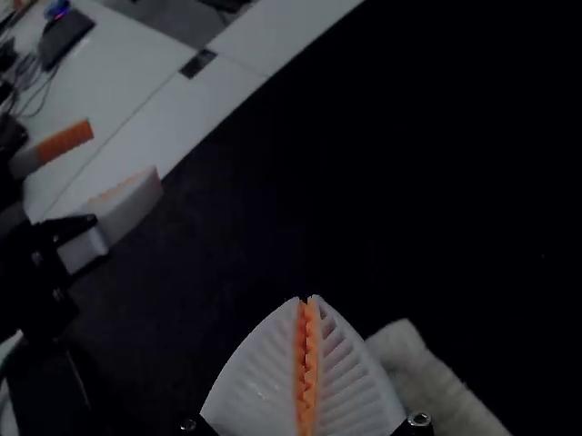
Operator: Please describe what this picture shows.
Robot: A closed gripper with pale ribbed fingers and orange inner pads is positioned over a black surface beside a whitish, soft-looking object, with another similar gripper at the left and pale tabletops in the background.
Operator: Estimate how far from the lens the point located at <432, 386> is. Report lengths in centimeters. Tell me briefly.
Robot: Maybe 22.8 centimeters.
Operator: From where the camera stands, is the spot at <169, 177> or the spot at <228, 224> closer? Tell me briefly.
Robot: The spot at <228, 224> is in front.
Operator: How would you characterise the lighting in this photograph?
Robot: Dim, with very dark areas.
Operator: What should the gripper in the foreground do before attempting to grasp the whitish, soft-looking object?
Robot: Open its fingers.
